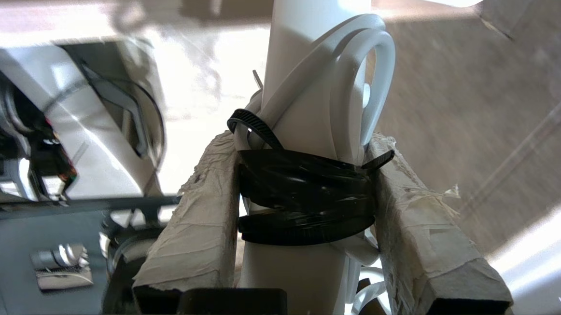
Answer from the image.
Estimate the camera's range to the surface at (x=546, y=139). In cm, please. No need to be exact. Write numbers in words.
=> twenty-eight centimetres
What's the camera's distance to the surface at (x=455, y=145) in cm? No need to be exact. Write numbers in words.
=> thirty-nine centimetres
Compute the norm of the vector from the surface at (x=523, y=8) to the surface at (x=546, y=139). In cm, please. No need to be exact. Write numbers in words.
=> twelve centimetres
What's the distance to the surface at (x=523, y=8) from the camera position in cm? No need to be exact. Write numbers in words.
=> twenty-eight centimetres
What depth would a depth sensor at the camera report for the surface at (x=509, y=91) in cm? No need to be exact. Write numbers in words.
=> thirty-one centimetres
